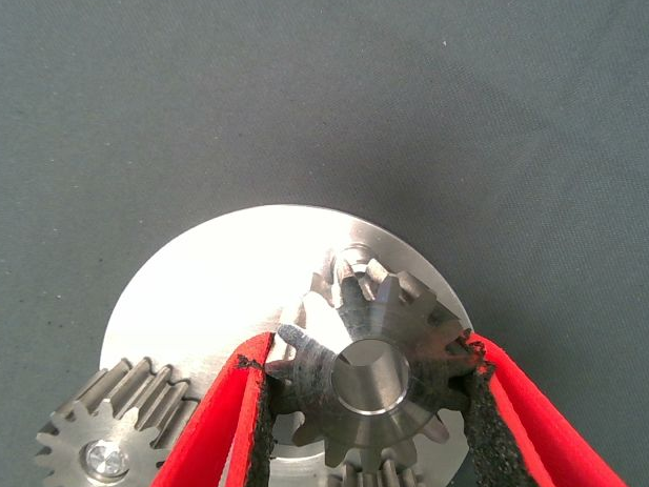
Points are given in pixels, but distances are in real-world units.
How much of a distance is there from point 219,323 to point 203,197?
0.141ft

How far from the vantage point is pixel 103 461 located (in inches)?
4.74

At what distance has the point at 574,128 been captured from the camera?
0.439 ft

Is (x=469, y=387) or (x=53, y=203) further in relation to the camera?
(x=53, y=203)

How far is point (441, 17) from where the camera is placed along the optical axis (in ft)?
0.419

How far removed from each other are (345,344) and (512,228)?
3.67 inches

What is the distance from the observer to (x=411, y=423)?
8.0 cm

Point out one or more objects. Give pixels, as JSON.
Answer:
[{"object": "smaller gear", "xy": [370, 374]}]

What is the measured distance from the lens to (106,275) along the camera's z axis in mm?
140

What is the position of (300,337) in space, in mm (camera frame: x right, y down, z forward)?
(-5, 18, 80)

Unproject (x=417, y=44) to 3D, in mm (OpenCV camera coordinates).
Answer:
(30, -65, 129)

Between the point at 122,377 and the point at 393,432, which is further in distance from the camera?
the point at 122,377

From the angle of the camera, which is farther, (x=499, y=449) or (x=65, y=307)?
(x=65, y=307)

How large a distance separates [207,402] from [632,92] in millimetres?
157

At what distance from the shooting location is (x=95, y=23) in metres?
0.125

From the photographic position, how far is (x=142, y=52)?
4.99 inches

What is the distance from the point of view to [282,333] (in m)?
0.082

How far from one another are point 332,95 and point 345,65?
0.40 inches
